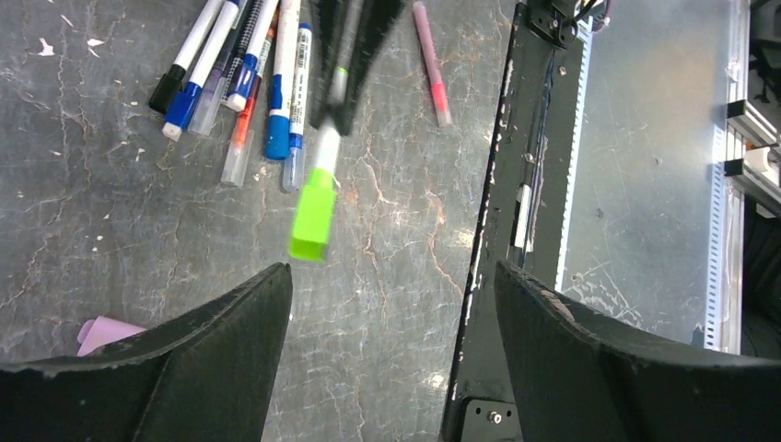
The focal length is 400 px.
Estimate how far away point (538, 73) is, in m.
0.459
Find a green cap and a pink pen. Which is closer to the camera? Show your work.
Green cap: at (310, 234), depth ~ 13.0 cm
Pink pen: at (424, 23), depth ~ 37.3 cm
Comparison: 13.0 < 37.3
Answer: green cap
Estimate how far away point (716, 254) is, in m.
0.639
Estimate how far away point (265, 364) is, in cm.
11.8
